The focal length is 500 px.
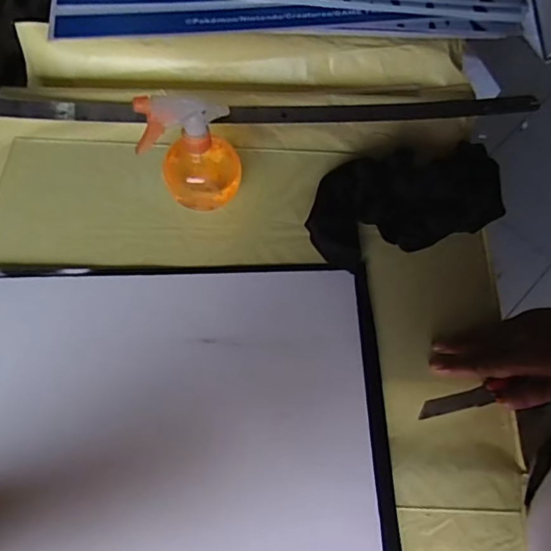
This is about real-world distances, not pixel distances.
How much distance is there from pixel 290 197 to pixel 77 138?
0.936ft

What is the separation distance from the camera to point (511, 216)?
1.757 metres

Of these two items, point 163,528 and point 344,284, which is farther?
point 344,284

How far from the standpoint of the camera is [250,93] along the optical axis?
697 millimetres

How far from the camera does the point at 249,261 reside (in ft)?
1.937

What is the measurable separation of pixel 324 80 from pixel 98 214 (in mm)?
387

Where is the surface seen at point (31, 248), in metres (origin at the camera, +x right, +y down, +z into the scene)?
(-0.284, -0.031, 0.586)

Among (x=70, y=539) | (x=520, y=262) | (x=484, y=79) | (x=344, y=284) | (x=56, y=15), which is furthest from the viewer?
(x=484, y=79)

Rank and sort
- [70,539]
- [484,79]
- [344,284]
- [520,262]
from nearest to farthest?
[70,539] < [344,284] < [520,262] < [484,79]

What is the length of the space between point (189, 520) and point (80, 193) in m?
0.396

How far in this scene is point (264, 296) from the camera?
0.565m

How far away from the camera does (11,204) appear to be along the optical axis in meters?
0.607

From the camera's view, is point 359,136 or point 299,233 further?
point 359,136

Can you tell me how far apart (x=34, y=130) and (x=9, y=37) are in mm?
195

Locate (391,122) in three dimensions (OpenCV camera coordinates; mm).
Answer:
(156, -206, 680)

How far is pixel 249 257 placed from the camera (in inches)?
23.32

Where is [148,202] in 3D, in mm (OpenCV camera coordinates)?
(-155, -89, 617)

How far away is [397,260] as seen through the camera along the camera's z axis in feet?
1.938

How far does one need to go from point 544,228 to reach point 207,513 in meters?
1.627

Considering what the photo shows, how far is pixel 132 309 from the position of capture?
0.549 m

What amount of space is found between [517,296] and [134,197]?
1.472 meters

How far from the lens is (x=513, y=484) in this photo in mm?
493

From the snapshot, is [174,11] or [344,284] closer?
[344,284]
